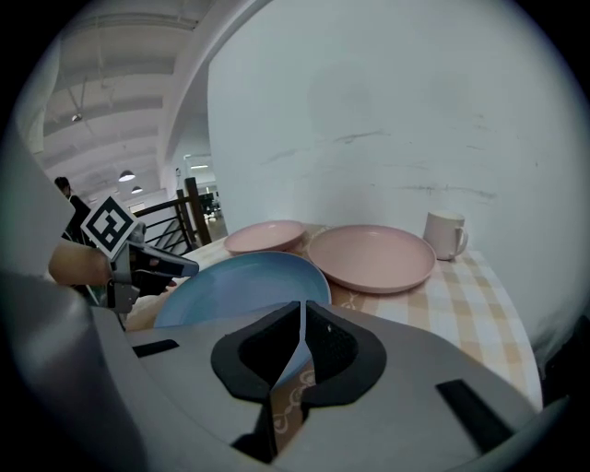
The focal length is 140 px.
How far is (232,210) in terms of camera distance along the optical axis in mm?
884

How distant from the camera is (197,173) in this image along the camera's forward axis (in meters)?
3.31

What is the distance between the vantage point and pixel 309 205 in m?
0.52

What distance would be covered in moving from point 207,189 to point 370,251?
4.84 metres

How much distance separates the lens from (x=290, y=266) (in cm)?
22.8

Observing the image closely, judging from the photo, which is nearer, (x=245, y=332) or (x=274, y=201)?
(x=245, y=332)

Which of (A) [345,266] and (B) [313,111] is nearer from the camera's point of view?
(A) [345,266]

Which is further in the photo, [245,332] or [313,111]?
[313,111]

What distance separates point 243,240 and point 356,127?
49.0 cm

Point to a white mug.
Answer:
(445, 234)

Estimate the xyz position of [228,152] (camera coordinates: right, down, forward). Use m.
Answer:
(-0.436, -0.491, 0.716)

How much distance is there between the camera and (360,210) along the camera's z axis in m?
0.41

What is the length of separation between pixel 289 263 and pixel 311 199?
1.078 ft

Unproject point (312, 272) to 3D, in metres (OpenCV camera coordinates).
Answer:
(0.017, 0.057, 0.199)

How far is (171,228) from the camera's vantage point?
2309mm

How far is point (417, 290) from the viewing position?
0.17 meters

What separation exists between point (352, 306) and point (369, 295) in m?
0.03

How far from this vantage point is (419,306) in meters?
0.14
